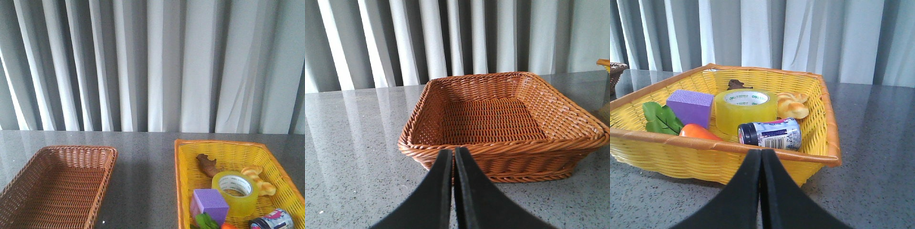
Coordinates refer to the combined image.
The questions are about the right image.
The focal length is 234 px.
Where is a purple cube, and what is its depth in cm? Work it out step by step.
Pixel: (690, 107)
Edges: (666, 104), (710, 111)
Span in the image = sqrt((710 - 666)**2 + (111 - 104)**2) = 45 px
Actual span ~ 6.0 cm
Distance = focal length * actual span / span in the image = 234 * 6.0 / 45 = 31.2 cm
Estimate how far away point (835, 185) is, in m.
0.292
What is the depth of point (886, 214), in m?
0.252
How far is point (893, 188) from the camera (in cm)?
29.1
